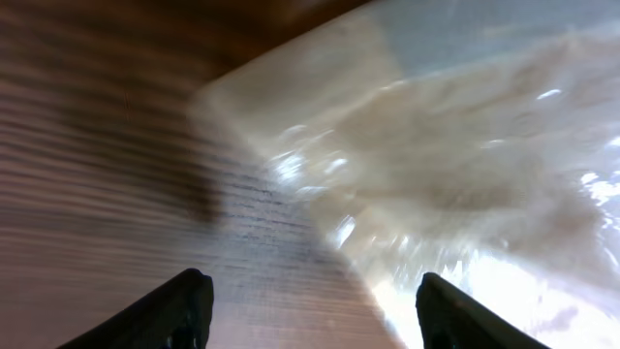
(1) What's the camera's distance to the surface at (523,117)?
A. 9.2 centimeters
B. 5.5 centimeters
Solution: A
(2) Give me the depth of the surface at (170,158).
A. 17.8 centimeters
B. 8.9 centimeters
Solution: B
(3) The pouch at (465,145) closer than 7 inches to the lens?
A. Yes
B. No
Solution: A
